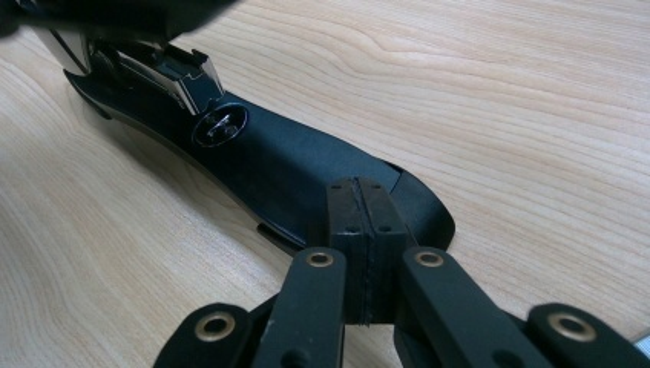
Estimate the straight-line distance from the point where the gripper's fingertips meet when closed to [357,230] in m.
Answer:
0.040

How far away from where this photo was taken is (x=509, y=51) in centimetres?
17.7

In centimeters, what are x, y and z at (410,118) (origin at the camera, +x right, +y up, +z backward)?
(4.1, 3.2, -15.9)

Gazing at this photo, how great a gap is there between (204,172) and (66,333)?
7.8cm

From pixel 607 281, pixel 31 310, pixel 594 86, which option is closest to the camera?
pixel 607 281

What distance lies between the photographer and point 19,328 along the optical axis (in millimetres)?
126

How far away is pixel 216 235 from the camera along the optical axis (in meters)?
0.137

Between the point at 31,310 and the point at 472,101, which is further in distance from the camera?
the point at 472,101

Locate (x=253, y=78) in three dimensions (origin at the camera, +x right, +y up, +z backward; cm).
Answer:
(-4.1, 6.2, -19.6)

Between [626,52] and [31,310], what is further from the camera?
[626,52]

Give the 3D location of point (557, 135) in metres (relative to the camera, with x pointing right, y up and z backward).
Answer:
(0.100, 0.021, -0.141)

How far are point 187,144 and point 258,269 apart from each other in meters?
0.065

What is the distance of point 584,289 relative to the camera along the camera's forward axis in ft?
0.346

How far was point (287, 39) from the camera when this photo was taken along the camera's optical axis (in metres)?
0.216

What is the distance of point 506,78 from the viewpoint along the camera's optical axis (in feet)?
0.543

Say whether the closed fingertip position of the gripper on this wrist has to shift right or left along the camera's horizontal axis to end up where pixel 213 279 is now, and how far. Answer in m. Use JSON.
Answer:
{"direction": "left", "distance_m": 0.051}

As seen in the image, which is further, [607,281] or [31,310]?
[31,310]

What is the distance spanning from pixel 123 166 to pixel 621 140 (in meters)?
0.226

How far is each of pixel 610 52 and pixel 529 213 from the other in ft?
0.362

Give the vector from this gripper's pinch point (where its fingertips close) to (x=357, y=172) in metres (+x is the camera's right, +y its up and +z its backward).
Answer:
(0.002, 0.012, 0.000)

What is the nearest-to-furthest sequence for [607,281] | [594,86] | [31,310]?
[607,281] < [31,310] < [594,86]

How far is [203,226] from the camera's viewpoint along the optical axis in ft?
0.461

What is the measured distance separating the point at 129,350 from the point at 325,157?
9.7 centimetres

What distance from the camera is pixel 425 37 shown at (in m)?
0.195

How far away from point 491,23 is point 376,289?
0.189m

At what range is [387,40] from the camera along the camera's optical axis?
0.651ft

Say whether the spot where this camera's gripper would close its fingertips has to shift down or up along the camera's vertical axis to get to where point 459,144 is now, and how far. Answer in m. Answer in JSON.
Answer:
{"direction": "up", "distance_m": 0.026}
